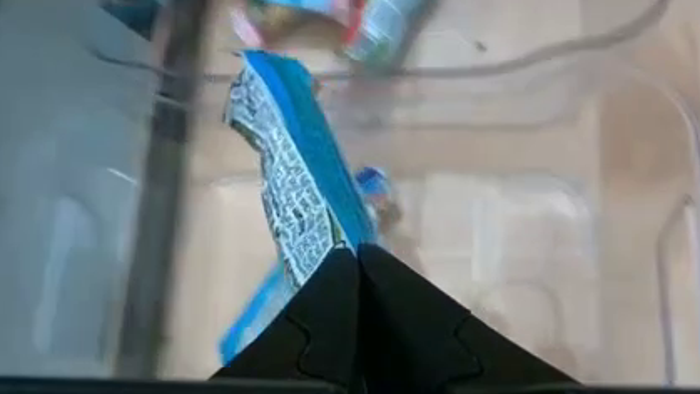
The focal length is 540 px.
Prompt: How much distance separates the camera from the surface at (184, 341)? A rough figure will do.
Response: 31 cm

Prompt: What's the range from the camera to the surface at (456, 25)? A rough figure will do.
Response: 33 cm

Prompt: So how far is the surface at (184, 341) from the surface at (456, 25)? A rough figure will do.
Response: 25 cm

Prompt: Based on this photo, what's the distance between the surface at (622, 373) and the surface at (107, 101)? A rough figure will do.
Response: 35 cm

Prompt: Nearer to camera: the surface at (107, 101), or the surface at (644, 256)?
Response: the surface at (644, 256)

